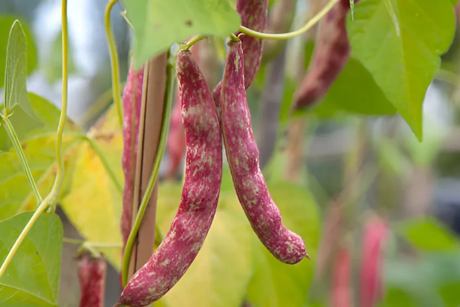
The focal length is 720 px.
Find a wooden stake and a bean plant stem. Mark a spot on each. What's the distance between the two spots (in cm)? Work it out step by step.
Wooden stake: at (148, 157), depth ≈ 39.3 cm
Bean plant stem: at (151, 180), depth ≈ 38.3 cm
Gap in the image plane ≈ 1.3 cm
Depth gap = 39.3 - 38.3 = 1.0 cm
Distance = sqrt(gap in the image plane^2 + depth gap^2) = sqrt(1.3^2 + 1.0^2) = 1.6 cm
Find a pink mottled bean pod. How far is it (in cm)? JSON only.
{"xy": [192, 191], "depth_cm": 35.4}
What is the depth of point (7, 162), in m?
0.438
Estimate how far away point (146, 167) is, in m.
0.394
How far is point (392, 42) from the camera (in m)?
0.411
